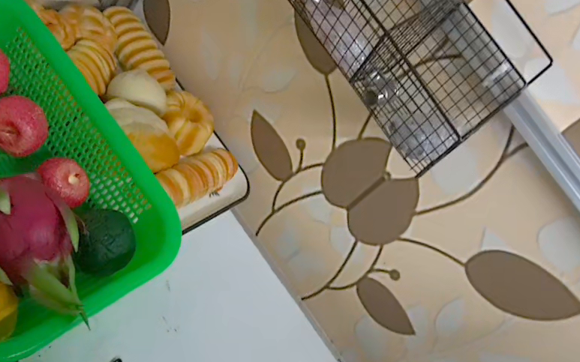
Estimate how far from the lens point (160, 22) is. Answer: Approximately 33.3 inches.
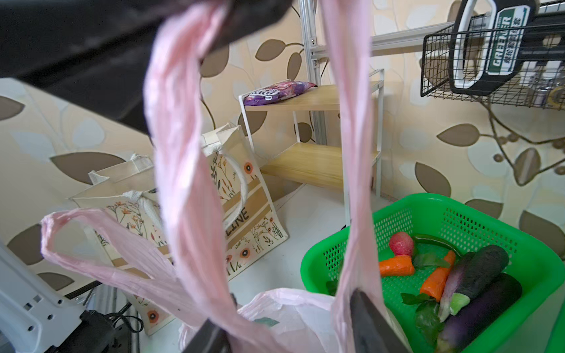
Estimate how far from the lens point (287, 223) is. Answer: Approximately 26.9 inches.
